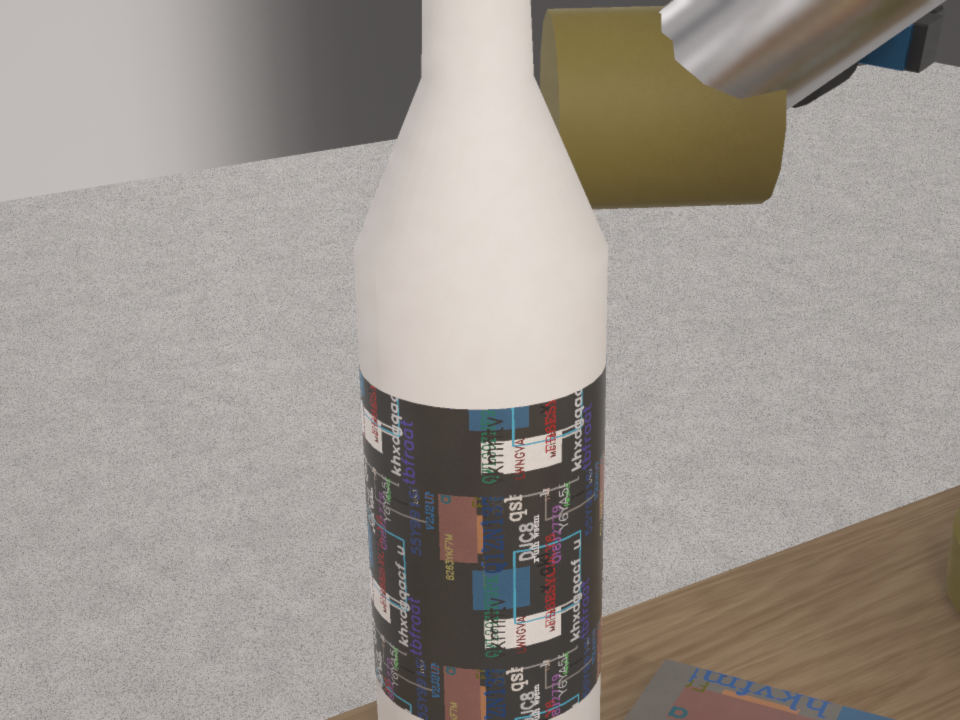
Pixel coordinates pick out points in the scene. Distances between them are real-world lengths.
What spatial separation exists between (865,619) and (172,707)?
1586 mm

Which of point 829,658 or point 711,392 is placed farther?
point 711,392

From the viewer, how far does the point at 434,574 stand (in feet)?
1.416

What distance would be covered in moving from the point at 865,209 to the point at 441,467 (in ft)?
13.000

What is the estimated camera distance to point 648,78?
554 mm

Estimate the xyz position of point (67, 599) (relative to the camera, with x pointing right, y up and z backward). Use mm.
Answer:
(-652, -379, -2270)

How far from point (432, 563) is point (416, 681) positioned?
1.78 inches

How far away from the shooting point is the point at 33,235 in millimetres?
4087

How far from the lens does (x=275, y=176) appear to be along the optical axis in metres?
4.643

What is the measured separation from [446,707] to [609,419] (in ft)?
7.970

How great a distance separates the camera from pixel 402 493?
42.7 centimetres

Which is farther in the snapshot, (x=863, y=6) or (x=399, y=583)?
(x=863, y=6)

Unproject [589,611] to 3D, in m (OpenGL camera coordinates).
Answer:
(0.035, -0.079, -0.454)

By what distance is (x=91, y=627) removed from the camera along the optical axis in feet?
7.196

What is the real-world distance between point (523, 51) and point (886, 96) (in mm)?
5518

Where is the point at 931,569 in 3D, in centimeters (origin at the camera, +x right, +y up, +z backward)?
(19.2, -8.9, -61.1)

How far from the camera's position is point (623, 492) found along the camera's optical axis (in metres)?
2.573

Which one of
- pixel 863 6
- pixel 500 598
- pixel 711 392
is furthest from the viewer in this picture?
pixel 711 392

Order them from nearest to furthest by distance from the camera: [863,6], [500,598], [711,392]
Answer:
[500,598] < [863,6] < [711,392]

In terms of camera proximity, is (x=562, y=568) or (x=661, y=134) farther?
(x=661, y=134)

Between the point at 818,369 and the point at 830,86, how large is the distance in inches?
95.72

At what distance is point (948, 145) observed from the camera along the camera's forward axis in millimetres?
4868

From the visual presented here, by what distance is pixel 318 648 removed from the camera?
2130mm
